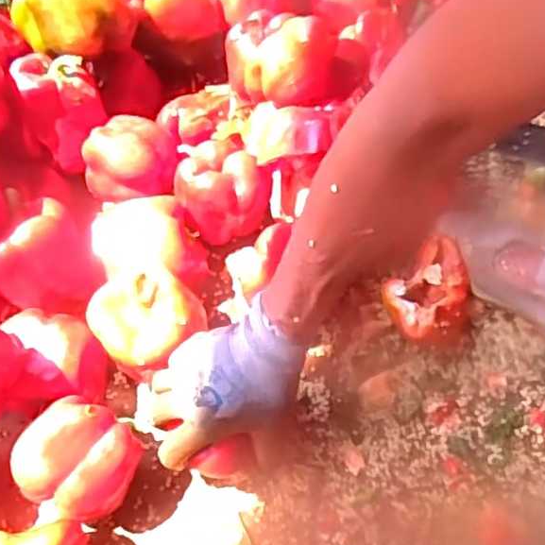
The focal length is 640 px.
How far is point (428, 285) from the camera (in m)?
0.621
